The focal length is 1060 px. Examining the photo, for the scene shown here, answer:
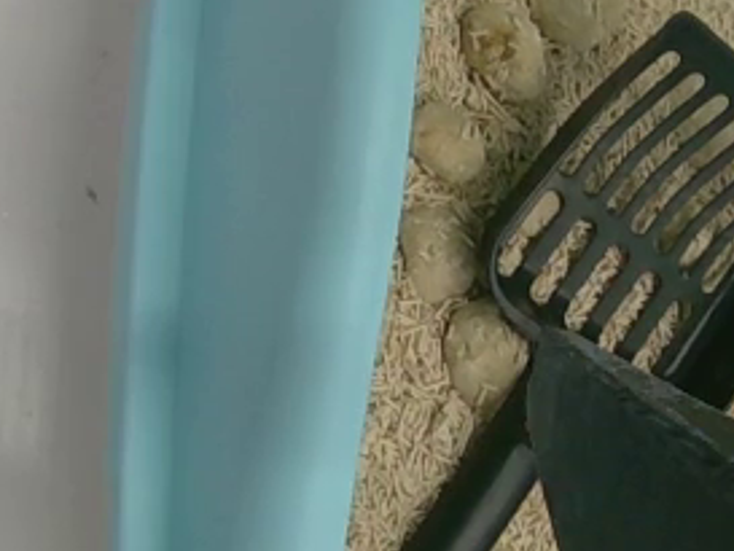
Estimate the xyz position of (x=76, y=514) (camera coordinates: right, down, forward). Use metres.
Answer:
(-0.092, 0.075, 0.327)

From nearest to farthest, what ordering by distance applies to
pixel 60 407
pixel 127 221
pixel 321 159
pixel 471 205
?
pixel 321 159
pixel 127 221
pixel 60 407
pixel 471 205

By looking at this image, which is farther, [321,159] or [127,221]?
[127,221]

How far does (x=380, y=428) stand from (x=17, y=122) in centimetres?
15.3

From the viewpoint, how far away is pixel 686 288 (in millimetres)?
386

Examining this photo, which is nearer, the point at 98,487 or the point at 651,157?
the point at 98,487

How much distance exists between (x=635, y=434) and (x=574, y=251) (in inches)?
10.51

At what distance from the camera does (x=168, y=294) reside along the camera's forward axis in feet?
0.798

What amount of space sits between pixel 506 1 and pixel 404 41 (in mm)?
182

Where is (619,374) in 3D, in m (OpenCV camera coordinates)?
(0.028, 0.011, 0.127)

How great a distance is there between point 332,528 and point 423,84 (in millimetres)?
186

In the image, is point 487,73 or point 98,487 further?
point 487,73

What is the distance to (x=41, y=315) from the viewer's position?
0.327 meters

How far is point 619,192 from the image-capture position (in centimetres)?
38.2

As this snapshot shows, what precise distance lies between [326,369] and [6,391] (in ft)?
0.497

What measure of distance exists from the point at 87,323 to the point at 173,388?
0.102 m

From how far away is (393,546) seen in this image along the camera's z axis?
349mm

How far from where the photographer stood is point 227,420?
0.227 m

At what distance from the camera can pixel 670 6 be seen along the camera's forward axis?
1.346ft

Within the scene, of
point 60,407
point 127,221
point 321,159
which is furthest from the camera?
point 60,407

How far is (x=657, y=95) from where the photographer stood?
0.361 m

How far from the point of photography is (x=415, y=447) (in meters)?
0.352

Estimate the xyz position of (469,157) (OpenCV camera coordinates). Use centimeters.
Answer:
(3.3, -3.9, 35.4)
